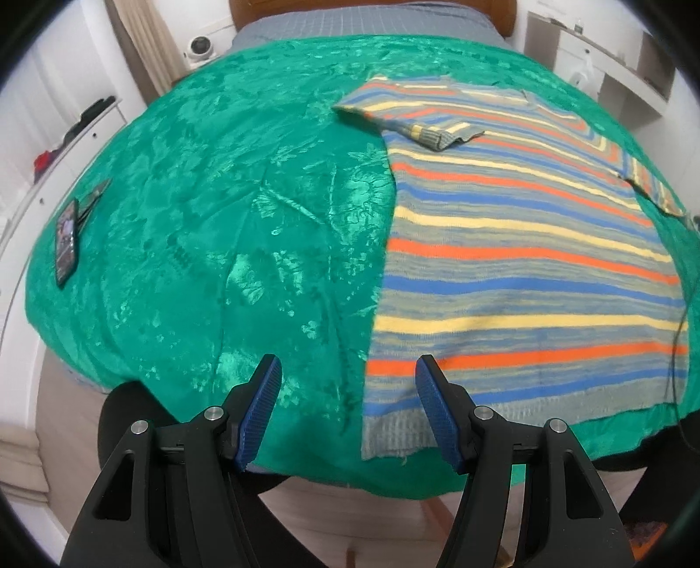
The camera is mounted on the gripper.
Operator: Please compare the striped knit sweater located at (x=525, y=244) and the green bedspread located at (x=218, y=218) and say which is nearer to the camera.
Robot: Pretty sure it's the striped knit sweater.
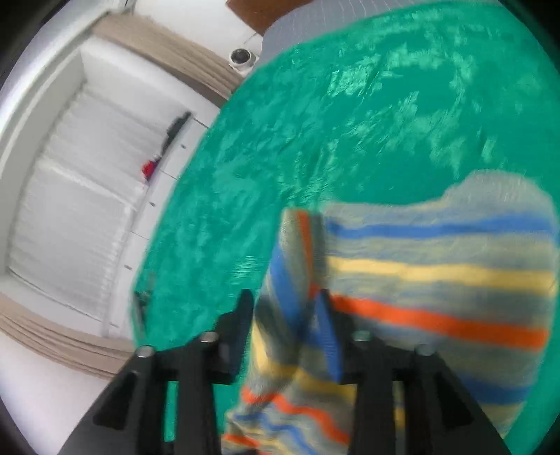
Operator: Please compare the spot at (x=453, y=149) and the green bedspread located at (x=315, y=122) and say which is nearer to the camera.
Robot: Pretty sure it's the spot at (x=453, y=149).
